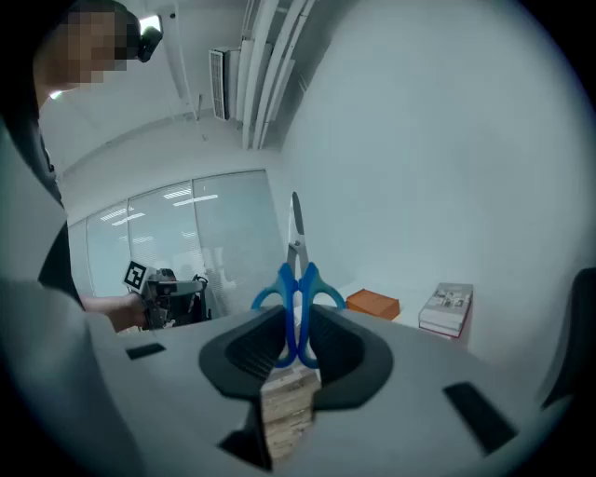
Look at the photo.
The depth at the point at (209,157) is 1.6 meters.
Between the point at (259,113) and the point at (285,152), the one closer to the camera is the point at (259,113).
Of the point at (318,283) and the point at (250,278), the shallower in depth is the point at (318,283).
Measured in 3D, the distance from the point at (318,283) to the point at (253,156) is 2.2 meters.
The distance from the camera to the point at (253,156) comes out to 1.8 meters.
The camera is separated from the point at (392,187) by 0.6 meters.
